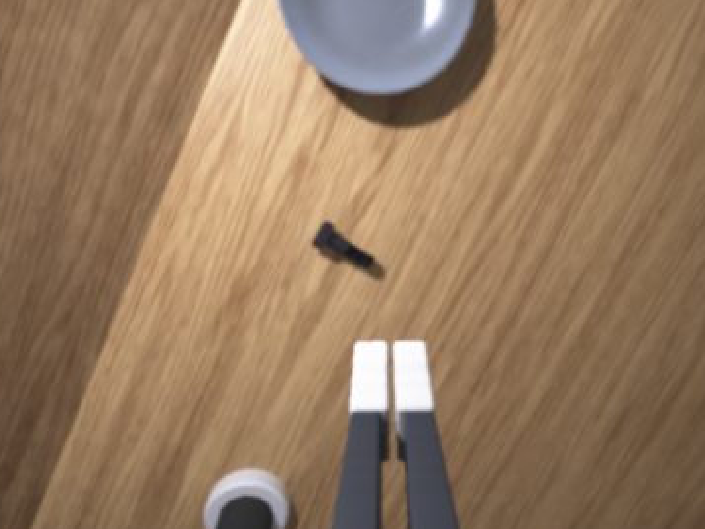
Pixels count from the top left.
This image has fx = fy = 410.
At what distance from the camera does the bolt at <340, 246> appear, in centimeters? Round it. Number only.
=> 40
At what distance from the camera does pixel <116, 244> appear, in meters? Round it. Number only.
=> 1.07
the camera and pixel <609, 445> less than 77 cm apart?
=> Yep.
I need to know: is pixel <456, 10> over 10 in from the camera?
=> Yep.
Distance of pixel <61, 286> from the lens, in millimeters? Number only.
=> 1089
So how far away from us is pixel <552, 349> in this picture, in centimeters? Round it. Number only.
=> 47
